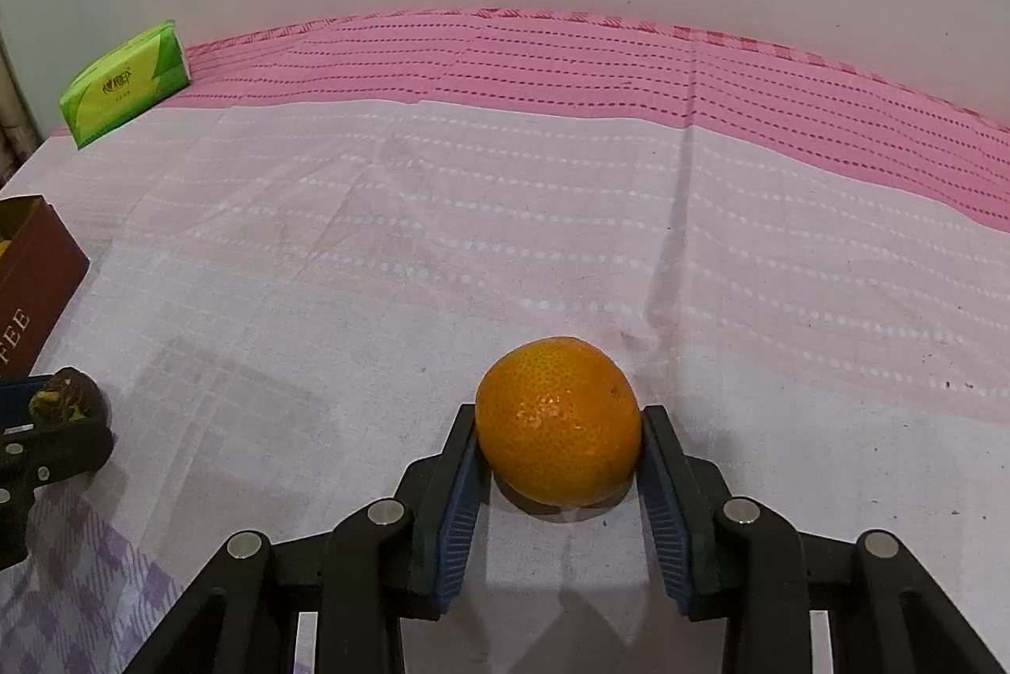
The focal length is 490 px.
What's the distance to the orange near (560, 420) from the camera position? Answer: 9.5 centimetres.
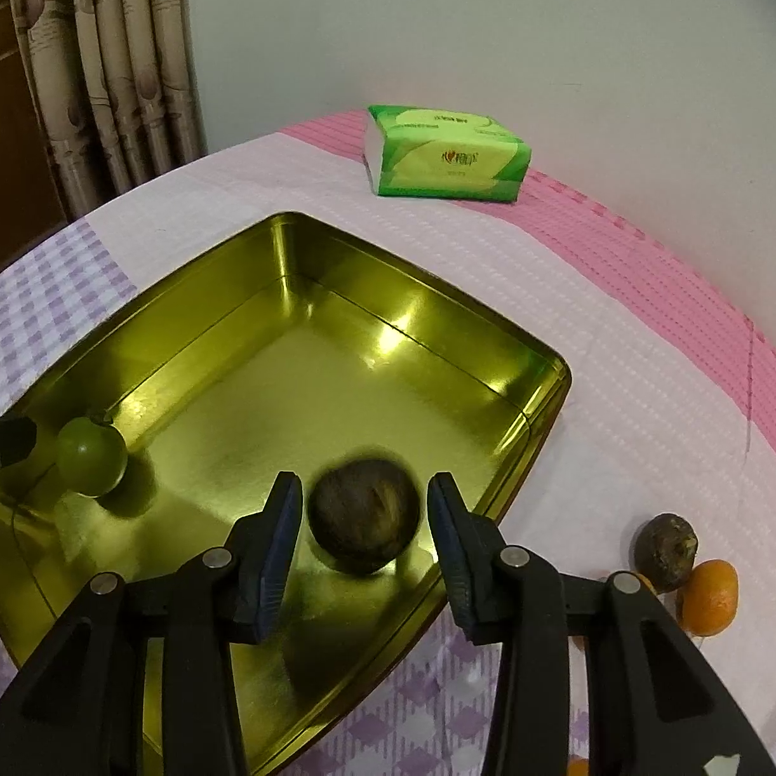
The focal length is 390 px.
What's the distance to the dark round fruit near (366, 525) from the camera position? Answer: 10.2 centimetres.
